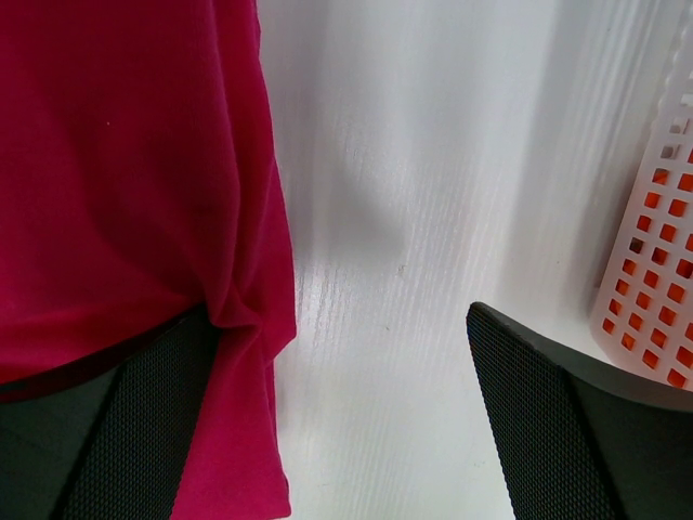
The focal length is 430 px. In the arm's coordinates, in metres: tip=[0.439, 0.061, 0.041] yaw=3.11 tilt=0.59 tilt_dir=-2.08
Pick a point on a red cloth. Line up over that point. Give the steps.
Red cloth: pixel (143, 205)
Spot straight below the gripper: (321, 281)
Offset right in the image ~ -0.058 m
Offset up in the image ~ 0.041 m
Image right, in the arm's axes = (cos(yaw), sin(yaw)) = (cos(3.11), sin(3.11)) = (-1.000, 0.032)
Image up, in the arm's axes = (-sin(yaw), cos(yaw)) = (-0.032, -1.000)
Move = offset right * image right + offset up * image up = -0.058 * (-1.000, 0.032) + 0.041 * (-0.032, -1.000) = (0.057, -0.043) m
Target = tip + move = (0.439, 0.061) + (0.057, -0.043) = (0.496, 0.018) m
Length of the move = sqrt(0.057**2 + (-0.043)**2) = 0.071 m
Lined up before the move (within 0.02 m)? 0.071 >= 0.02, so no
